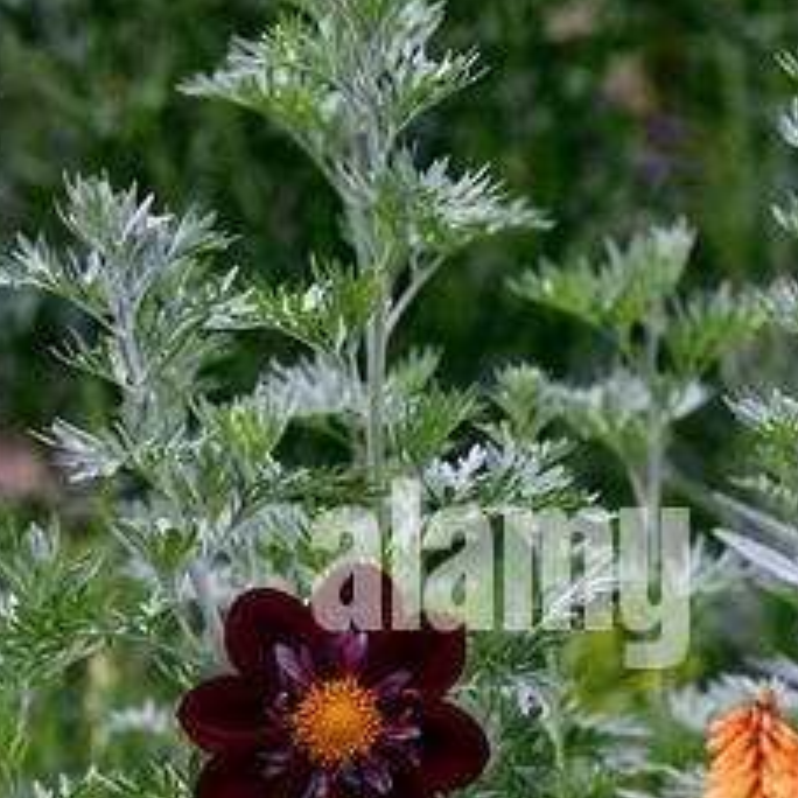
The picture puts the dark burgundy dahlia flower @ (334,722) at a depth of 1.183 m.
